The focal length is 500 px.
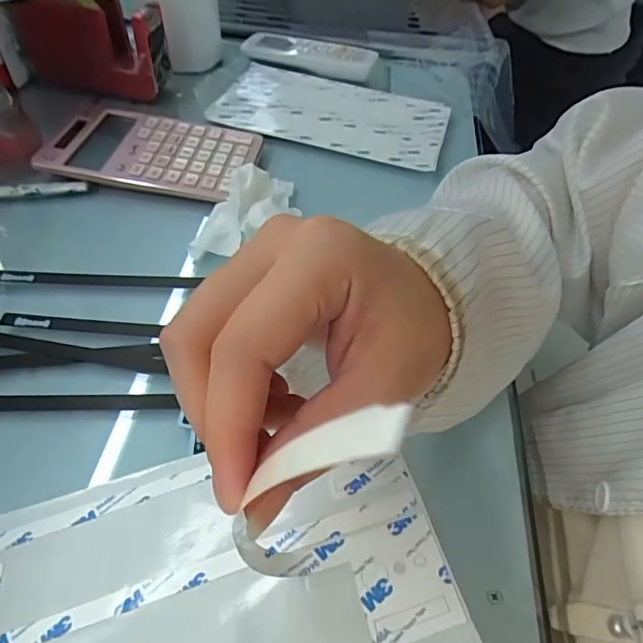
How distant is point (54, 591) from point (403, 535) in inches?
6.14

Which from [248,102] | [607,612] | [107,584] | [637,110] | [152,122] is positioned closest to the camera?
[107,584]

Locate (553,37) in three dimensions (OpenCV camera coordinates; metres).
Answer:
(0.447, -0.542, 0.983)

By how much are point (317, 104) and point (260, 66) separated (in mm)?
102

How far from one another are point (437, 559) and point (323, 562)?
0.152ft

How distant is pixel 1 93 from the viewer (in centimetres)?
44.8

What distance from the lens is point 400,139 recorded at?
519mm

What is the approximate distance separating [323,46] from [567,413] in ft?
1.665

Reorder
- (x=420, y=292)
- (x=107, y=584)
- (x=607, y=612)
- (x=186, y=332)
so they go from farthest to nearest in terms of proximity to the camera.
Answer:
(x=607, y=612), (x=107, y=584), (x=420, y=292), (x=186, y=332)

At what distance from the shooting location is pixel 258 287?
0.486 ft

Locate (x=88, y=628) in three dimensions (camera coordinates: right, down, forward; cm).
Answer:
(-9.6, 12.8, 20.6)

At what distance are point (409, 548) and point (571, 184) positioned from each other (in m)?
0.236

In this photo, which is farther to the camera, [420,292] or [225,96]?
[225,96]

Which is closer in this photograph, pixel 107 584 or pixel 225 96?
pixel 107 584

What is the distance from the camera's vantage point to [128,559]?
8.87 inches

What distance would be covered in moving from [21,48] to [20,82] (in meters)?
0.033

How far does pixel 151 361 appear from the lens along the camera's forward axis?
1.089ft

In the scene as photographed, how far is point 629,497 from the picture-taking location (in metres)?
0.245

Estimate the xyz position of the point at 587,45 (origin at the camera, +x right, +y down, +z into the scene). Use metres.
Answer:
(0.504, -0.517, 0.963)

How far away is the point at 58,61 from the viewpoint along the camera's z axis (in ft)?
1.795

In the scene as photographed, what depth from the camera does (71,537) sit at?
0.791 feet

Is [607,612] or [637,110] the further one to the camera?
[637,110]

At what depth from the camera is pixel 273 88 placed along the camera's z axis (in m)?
0.579
